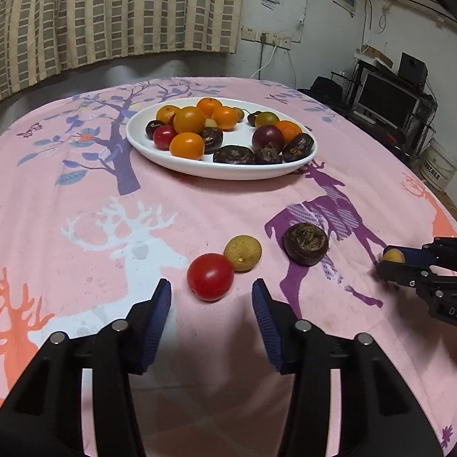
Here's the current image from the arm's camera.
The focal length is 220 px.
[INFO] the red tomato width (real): 3 centimeters
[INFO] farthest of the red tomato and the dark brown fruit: the dark brown fruit
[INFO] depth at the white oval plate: 19 centimeters
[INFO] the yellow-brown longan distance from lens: 15 centimeters
